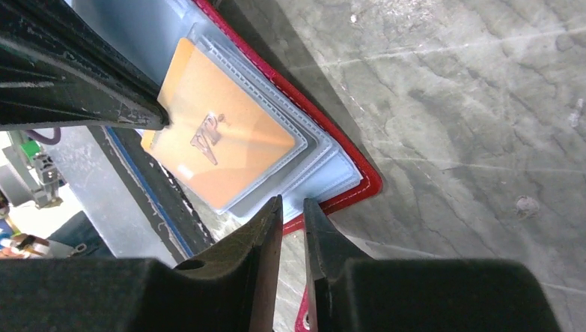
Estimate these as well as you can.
Question: The surface at x=21, y=60 vs the surface at x=533, y=169: is the first one nearer the camera? True or false?
Answer: false

Question: Between the surface at x=203, y=94 and the surface at x=484, y=52, what's closest to the camera?
Answer: surface at x=484, y=52

Question: How far does the surface at x=503, y=121 lie from the point of view of this shot? Report lengths in inches. Digits only.
Answer: 3.3

Question: Next, the distance between the surface at x=552, y=171 and the surface at x=484, y=52. Report lengths in inches. Digits only.
Answer: 1.4

Question: How far away from the viewer does the surface at x=552, y=171 sit? Report lengths in inches. Digits only.
Answer: 3.2

Question: How much distance separates the camera from the surface at x=476, y=35? Report lengths in inches. Digits only.
Answer: 3.1

Question: what is distance between the surface at x=21, y=60 and the surface at x=533, y=169
Report lengths in inches. Digits only.
Answer: 6.6

